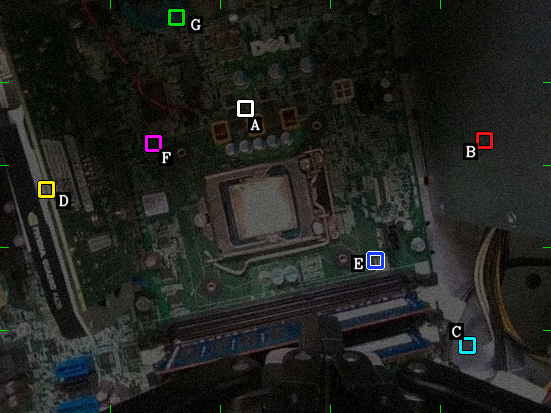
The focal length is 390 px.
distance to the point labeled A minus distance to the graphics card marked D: 2.7 in
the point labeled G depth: 8.0 in
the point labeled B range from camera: 6.2 in
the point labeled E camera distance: 8.6 in
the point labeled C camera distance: 9.2 in
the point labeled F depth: 8.3 in
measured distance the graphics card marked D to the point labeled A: 4.2 in
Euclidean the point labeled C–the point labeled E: 3.4 in
